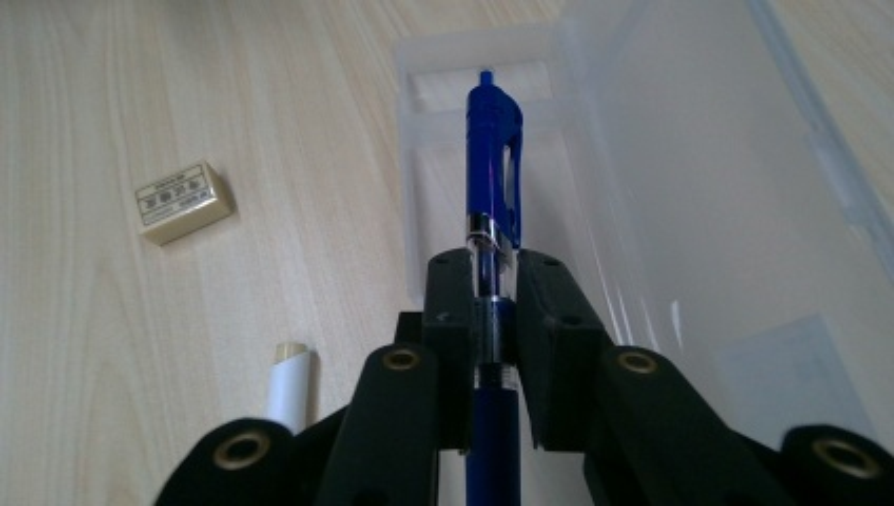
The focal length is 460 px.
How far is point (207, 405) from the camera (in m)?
0.16
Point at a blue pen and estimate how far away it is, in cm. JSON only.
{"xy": [492, 112], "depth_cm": 11.9}
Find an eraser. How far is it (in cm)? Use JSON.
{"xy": [184, 201], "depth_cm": 17.8}
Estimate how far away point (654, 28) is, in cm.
13.8
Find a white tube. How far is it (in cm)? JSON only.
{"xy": [289, 372], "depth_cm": 15.1}
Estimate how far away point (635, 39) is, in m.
0.15
